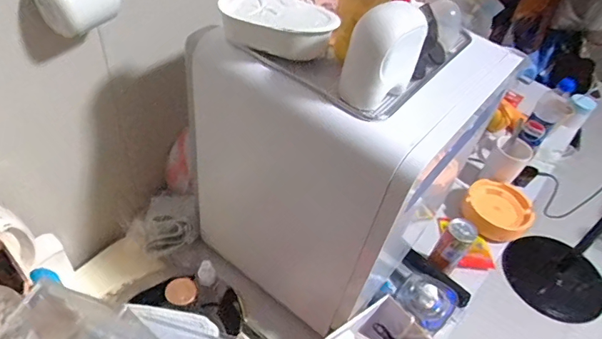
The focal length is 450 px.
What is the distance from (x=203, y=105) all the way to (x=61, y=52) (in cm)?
19.6

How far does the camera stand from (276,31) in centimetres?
48.1

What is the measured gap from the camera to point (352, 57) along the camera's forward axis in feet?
1.474

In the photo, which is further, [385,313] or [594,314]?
[594,314]

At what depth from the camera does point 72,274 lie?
0.719 m

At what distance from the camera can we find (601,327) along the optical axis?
5.393 ft

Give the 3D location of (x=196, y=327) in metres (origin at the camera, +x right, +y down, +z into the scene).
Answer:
(-0.147, 0.222, 0.620)

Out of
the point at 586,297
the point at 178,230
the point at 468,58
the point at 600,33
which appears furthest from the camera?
the point at 586,297

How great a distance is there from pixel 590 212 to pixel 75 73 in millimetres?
1791

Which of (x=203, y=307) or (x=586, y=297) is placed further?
(x=586, y=297)

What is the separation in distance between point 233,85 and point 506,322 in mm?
1565

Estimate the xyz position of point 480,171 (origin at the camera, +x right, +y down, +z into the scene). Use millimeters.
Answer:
(425, 6, 1079)

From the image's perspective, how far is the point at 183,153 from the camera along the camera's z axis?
0.854 metres

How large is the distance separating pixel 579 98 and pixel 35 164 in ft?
4.112

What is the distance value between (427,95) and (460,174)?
0.330 m

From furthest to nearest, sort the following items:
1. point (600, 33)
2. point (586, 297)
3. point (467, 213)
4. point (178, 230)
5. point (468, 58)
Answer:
point (586, 297)
point (600, 33)
point (467, 213)
point (178, 230)
point (468, 58)

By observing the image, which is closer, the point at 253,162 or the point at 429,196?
the point at 253,162

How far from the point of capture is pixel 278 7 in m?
0.526

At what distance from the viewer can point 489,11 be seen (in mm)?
1254

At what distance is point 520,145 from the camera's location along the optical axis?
39.97 inches

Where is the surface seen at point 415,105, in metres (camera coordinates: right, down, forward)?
(0.203, -0.114, 0.810)

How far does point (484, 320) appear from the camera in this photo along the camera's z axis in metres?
1.682

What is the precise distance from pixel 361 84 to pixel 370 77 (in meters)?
0.016
